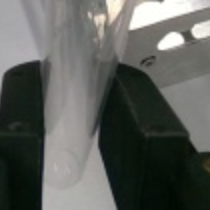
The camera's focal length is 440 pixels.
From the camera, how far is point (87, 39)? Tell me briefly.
The distance between the lens and point (87, 39) is 0.070 metres.
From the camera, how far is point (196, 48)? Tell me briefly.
The distance between the lens and point (196, 48) is 0.235 metres.
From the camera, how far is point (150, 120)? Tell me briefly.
The distance between the lens and point (150, 120) is 0.077 metres.
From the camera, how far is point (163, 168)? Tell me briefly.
The distance between the lens and point (163, 168) is 0.076 metres.
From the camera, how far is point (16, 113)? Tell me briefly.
The distance between the lens and point (16, 113) is 0.079 metres.
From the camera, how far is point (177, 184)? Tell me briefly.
The distance between the lens and point (177, 184) is 0.076 metres.
